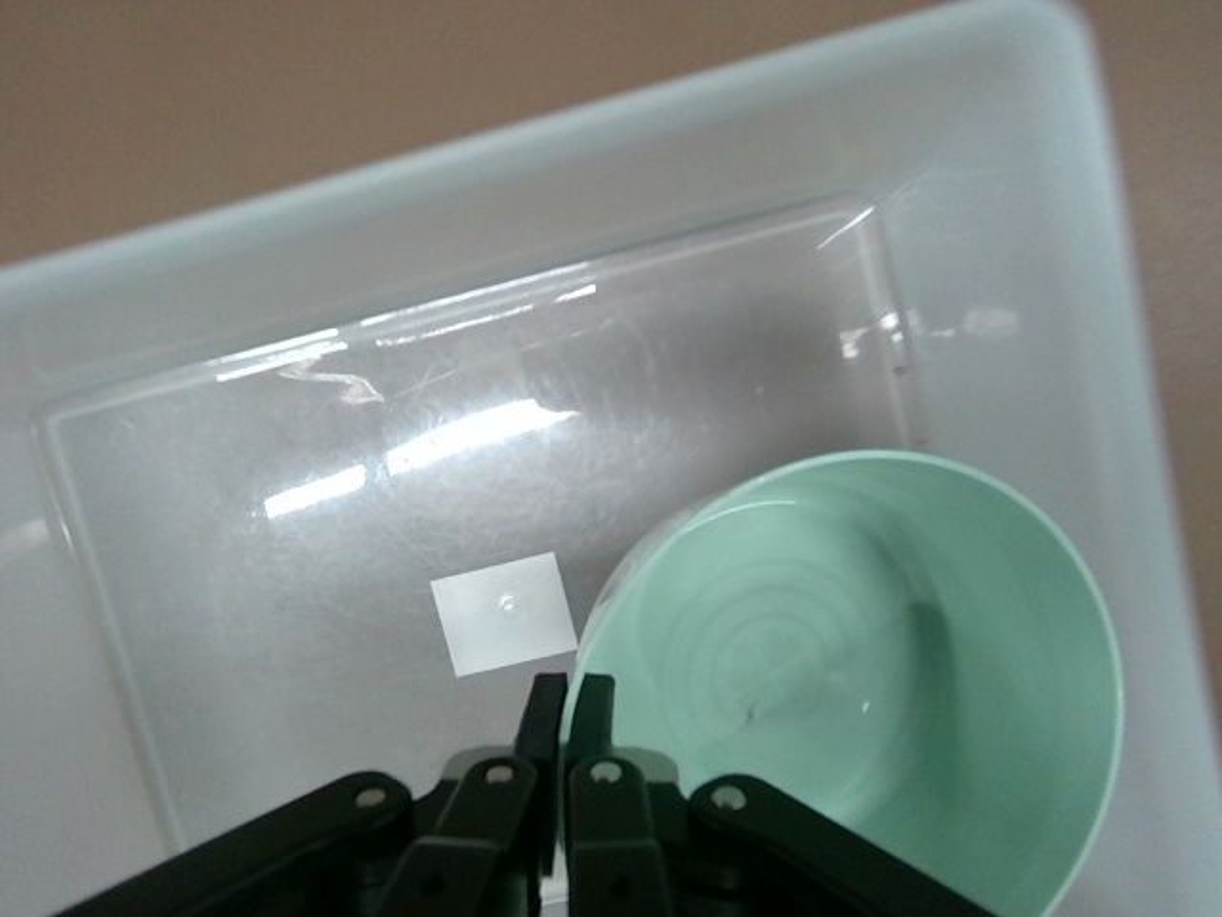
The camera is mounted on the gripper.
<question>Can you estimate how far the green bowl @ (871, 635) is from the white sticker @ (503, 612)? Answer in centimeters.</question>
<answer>13 centimeters.</answer>
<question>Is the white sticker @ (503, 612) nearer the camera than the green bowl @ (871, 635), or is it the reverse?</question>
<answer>The green bowl.</answer>
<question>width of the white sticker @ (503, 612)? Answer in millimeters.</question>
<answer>45 millimeters.</answer>
